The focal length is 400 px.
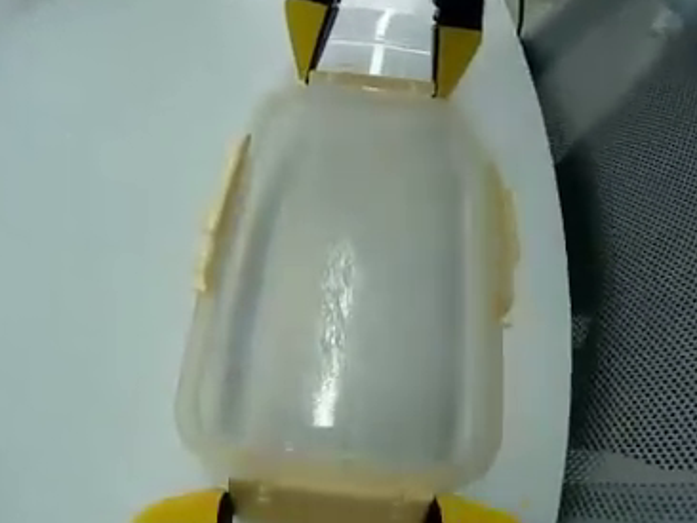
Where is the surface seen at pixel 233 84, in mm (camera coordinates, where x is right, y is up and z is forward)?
(-83, 132, 269)

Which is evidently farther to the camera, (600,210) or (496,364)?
(600,210)

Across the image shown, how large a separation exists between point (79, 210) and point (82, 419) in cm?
13.1

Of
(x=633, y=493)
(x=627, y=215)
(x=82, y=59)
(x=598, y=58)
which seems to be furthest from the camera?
(x=82, y=59)

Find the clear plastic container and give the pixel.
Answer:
(339, 295)

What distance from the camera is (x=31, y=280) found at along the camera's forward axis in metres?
0.192

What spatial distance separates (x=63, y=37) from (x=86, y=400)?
1.362 ft

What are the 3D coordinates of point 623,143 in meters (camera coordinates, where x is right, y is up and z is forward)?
(0.209, 0.096, 0.246)

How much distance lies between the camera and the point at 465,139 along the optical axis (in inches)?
10.01

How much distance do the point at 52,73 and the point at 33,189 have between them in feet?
0.543

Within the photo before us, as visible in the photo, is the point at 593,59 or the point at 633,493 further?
the point at 593,59

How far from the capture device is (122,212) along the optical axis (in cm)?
21.5

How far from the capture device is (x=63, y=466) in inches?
5.81

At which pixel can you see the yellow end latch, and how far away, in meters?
[330,506], 0.106 meters

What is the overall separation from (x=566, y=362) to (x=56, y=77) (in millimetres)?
472

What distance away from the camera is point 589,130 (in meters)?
0.279

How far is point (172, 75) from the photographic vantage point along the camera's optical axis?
275 millimetres

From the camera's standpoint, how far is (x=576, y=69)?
298mm

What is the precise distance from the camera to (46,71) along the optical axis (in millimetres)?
290
